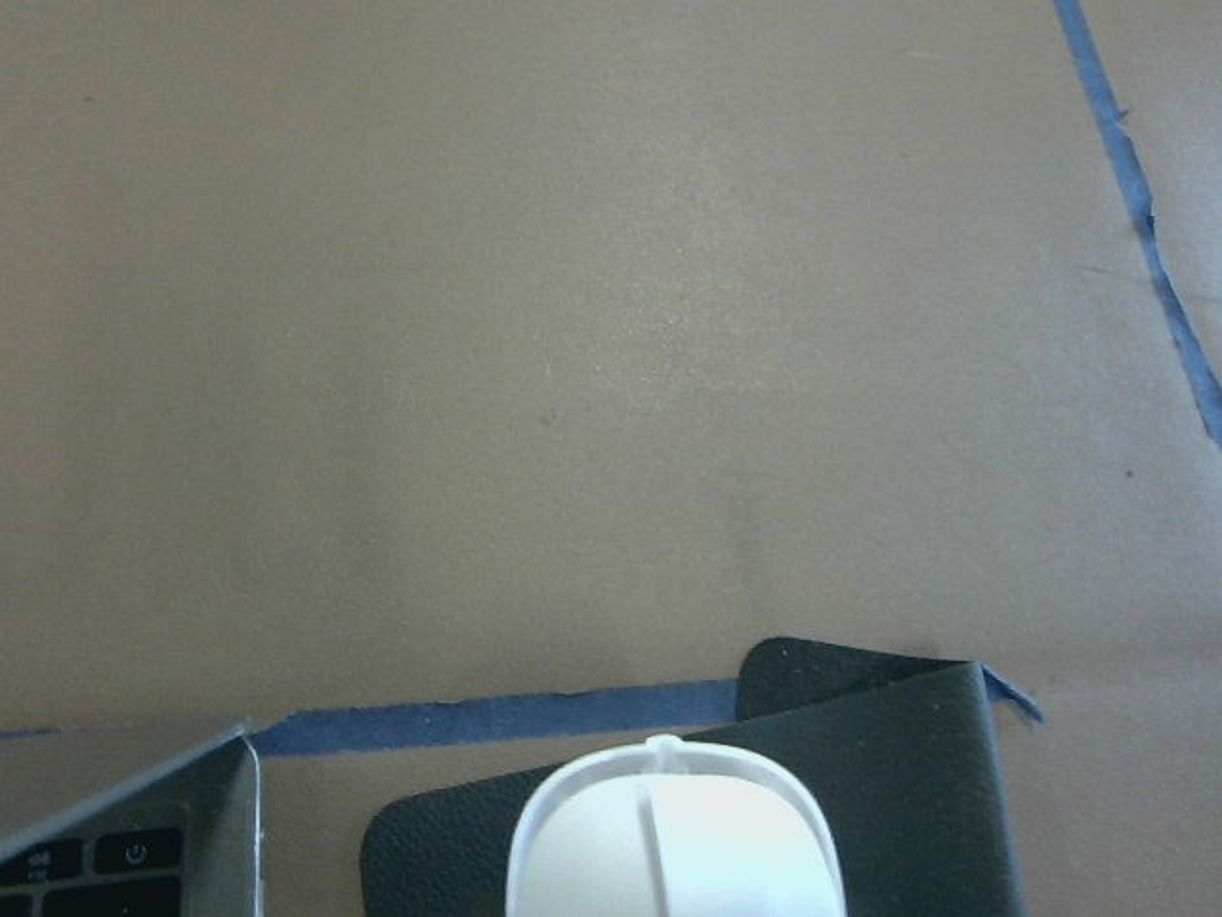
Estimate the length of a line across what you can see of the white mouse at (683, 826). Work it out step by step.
Real size ≈ 5.4 cm
Edges: (518, 826), (827, 826)
Size in the image = 827 - 518 = 309 px
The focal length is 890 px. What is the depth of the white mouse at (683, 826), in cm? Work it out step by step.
Depth = focal length * real size / size in the image = 890 * 5.4 / 309 = 15.6 cm
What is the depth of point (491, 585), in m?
0.219
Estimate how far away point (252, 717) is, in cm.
20.2
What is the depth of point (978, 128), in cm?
29.1
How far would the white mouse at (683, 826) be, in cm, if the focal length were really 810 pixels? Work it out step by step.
Depth = focal length * real size / size in the image = 810 * 5.4 / 309 = 14.2 cm
